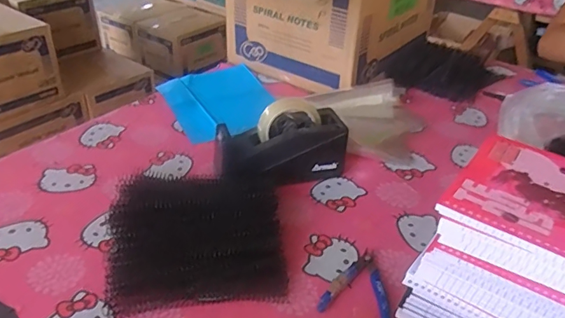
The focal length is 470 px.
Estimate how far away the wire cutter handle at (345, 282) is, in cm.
58.1
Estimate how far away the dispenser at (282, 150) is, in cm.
72.4
